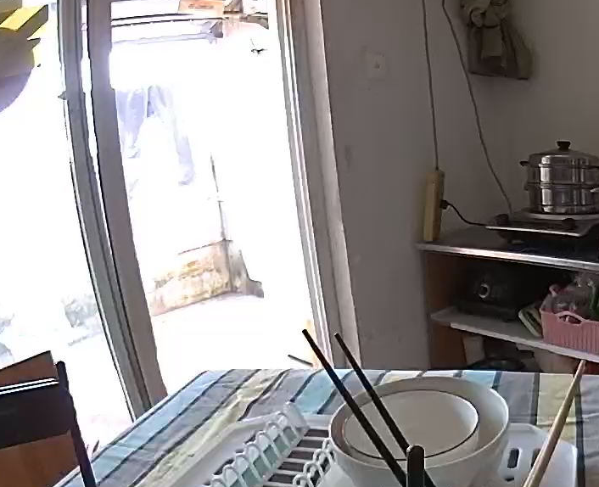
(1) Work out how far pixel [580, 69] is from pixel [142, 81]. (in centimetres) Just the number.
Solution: 244
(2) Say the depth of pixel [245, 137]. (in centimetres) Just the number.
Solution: 336
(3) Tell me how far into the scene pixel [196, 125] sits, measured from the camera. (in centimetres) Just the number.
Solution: 325
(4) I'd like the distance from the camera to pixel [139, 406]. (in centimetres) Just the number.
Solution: 135
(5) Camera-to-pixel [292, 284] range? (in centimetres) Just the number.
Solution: 184
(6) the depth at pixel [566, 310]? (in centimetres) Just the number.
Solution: 128
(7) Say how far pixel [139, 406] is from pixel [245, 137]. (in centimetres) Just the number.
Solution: 230
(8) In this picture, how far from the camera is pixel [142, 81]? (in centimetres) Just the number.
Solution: 305
